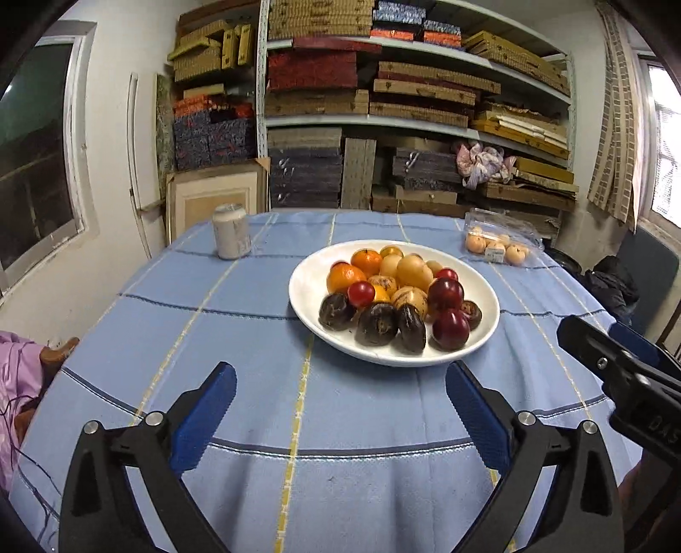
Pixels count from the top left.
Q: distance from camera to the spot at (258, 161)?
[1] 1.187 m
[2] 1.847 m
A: [1] 1.187 m
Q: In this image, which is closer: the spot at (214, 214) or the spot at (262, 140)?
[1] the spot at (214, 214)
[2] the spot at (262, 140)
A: [1] the spot at (214, 214)
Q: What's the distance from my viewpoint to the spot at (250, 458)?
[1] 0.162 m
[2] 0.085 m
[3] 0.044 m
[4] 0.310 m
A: [1] 0.162 m
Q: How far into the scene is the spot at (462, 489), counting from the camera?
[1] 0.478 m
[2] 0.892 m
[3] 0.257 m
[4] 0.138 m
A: [4] 0.138 m
